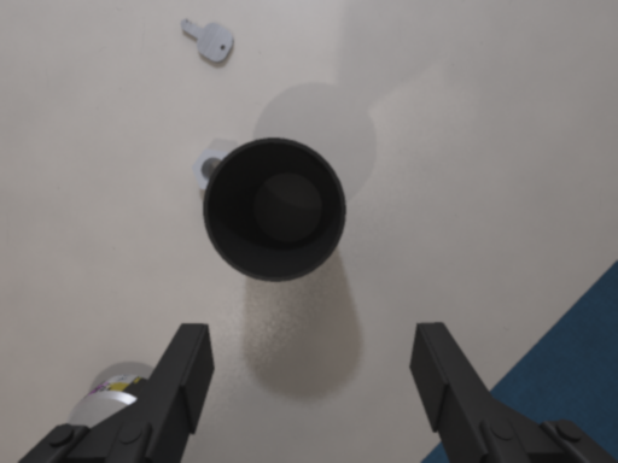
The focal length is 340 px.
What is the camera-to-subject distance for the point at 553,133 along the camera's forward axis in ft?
0.89

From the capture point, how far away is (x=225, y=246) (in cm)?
22.4

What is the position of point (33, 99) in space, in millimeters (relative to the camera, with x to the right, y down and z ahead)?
(-237, -113, 294)

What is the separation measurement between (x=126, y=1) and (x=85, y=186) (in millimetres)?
157

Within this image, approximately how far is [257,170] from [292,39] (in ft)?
0.38

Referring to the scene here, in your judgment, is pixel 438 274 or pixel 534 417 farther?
pixel 534 417

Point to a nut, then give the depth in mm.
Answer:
(205, 165), 281 mm

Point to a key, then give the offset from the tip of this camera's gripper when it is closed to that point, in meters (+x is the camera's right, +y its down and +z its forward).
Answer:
(210,40), offset (-0.081, -0.193, 0.160)

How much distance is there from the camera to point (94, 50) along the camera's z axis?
286 mm

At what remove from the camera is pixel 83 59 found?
288 mm

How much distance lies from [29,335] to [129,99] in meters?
0.23

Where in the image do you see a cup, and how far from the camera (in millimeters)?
(274, 210), 287 millimeters

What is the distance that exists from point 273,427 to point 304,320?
0.345 feet

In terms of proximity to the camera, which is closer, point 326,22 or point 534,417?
point 326,22

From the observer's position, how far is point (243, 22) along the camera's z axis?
0.910 feet

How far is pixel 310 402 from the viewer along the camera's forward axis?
30.6 cm

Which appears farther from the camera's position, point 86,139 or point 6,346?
point 6,346

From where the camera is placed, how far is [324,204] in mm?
273

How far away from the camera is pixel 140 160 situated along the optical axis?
29.3 centimetres

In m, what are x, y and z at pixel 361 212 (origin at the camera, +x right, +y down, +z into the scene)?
(0.044, -0.016, 0.287)
